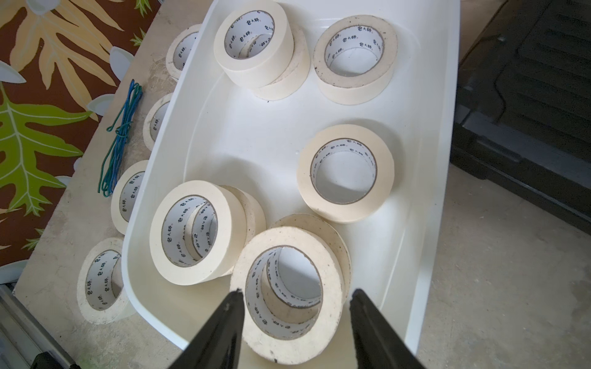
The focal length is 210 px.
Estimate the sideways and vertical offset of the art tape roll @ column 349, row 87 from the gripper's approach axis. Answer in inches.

It's 2.8 in right and 2.8 in up in the gripper's frame.

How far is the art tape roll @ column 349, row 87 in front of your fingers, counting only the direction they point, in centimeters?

Roughly 24.0 cm ahead of the tips.

